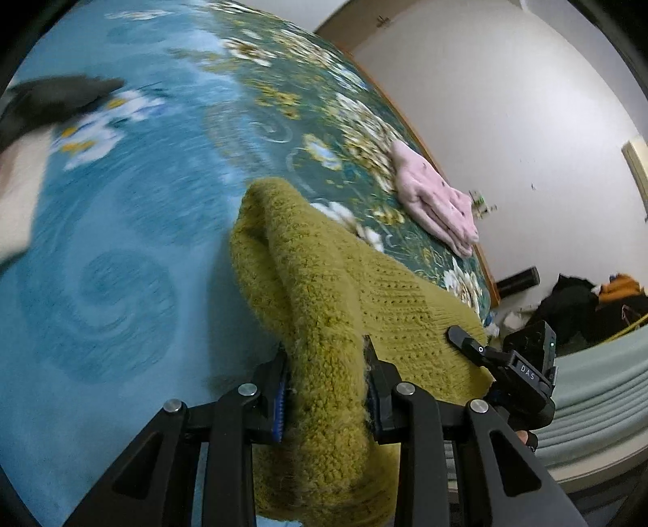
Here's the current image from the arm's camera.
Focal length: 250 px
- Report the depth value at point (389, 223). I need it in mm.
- I'd estimate 444 millimeters.
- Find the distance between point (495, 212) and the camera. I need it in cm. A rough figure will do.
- Estimated at 155 centimeters.
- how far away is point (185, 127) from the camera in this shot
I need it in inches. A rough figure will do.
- I'd estimate 10 inches.
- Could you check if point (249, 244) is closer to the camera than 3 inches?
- no
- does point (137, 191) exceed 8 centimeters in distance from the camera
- yes
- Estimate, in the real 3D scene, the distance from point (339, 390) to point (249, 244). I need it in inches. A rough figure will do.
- Best guess: 4 inches.
